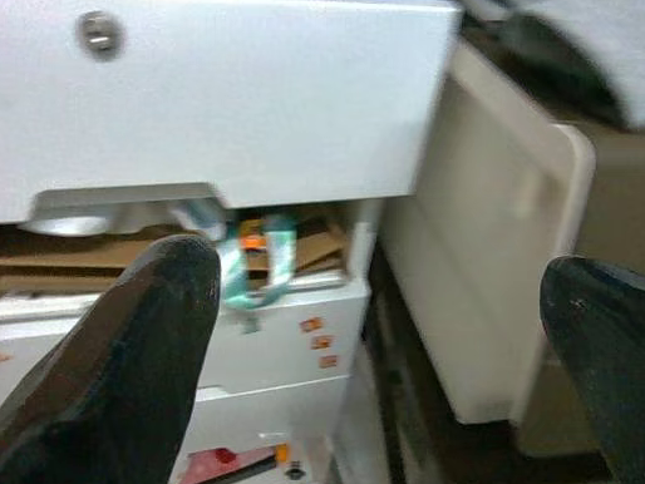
### How far is point (143, 370) from where the picture was taken?
68 millimeters

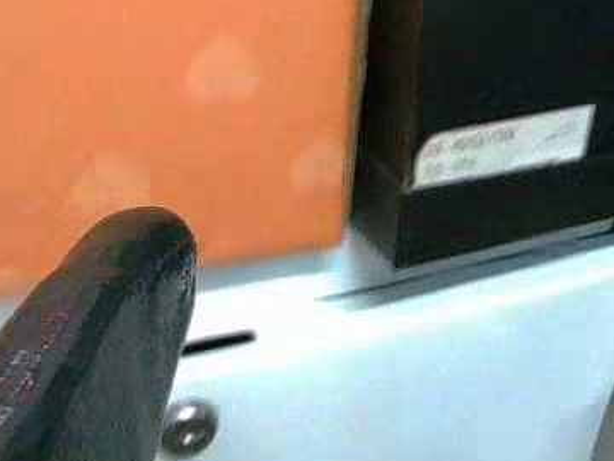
### How far is the orange cardboard box at (79, 24) from where the picture was taken?
187 millimeters

